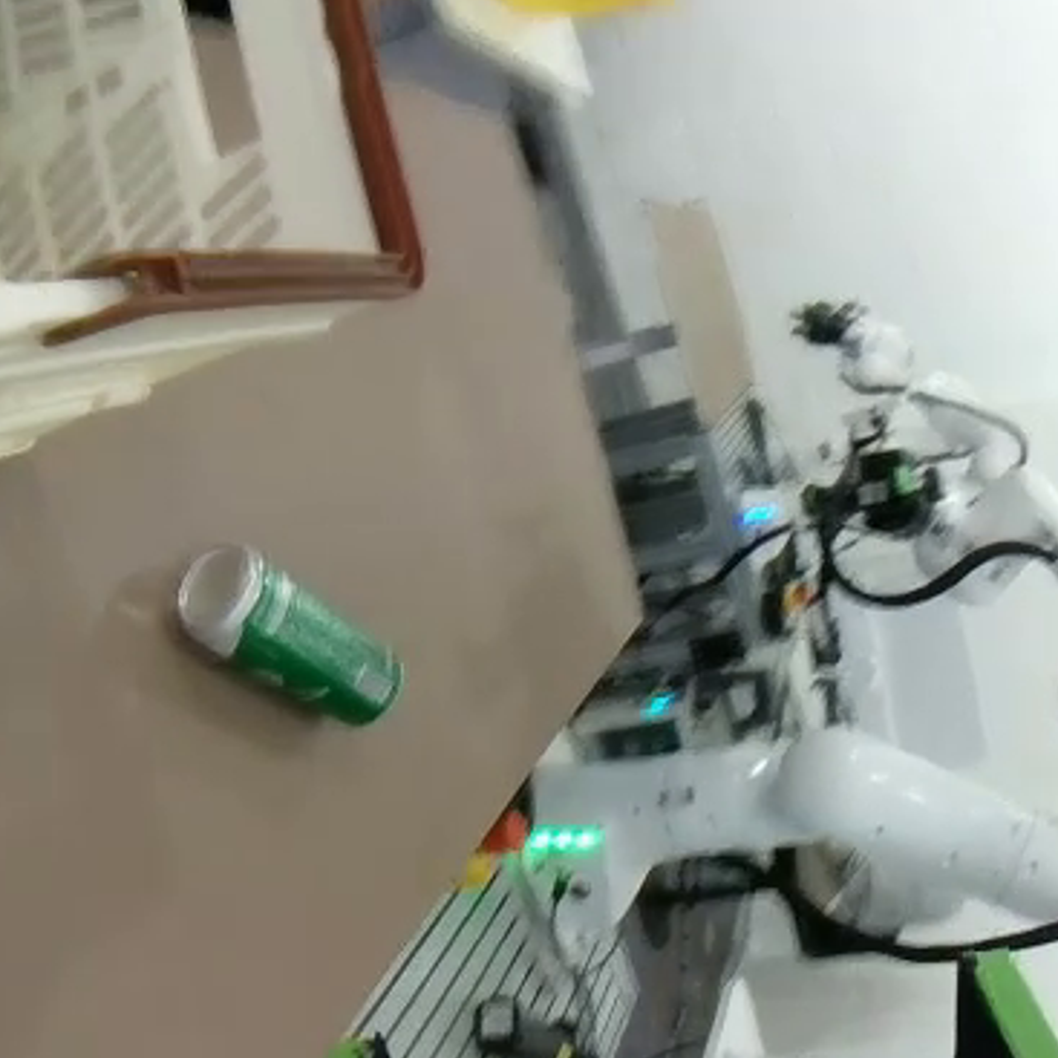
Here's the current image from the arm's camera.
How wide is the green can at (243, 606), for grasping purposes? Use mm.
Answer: 49 mm
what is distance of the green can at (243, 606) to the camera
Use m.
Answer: 0.464 m
